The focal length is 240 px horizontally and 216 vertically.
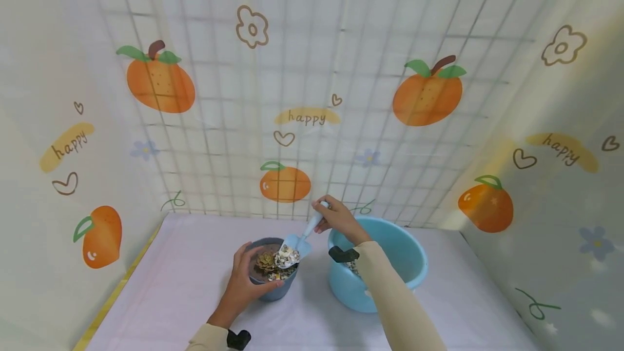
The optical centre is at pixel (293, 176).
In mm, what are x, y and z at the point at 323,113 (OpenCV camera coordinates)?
(72, -170, 587)

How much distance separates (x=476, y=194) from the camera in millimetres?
724

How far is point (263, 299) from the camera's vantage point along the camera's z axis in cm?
60.7

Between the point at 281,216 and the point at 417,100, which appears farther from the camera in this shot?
the point at 281,216

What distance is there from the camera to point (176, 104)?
0.59 meters

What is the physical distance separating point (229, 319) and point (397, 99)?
0.62 meters

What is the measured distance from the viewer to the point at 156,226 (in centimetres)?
78.4

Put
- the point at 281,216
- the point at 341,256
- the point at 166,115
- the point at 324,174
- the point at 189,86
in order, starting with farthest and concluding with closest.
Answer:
the point at 281,216, the point at 324,174, the point at 166,115, the point at 189,86, the point at 341,256

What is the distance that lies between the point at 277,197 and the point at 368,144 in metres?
0.34

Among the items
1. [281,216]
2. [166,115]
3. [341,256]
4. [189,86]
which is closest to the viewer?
[341,256]

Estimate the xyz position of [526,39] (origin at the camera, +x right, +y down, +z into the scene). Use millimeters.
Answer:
(453, -295, 469)

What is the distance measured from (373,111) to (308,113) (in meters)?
0.15

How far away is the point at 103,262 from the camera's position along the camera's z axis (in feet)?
1.86

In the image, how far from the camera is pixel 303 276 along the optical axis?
0.63 meters

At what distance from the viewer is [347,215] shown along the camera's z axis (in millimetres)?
529

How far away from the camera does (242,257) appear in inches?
21.68

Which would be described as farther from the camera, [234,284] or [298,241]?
[298,241]

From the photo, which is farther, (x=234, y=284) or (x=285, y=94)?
(x=285, y=94)

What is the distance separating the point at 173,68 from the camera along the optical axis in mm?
528

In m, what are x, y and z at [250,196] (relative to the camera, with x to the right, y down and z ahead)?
(-0.138, 0.071, 0.777)

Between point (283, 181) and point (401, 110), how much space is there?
0.38 metres

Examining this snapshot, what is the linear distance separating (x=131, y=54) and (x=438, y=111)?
2.291ft

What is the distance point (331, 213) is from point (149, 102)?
53.0 cm
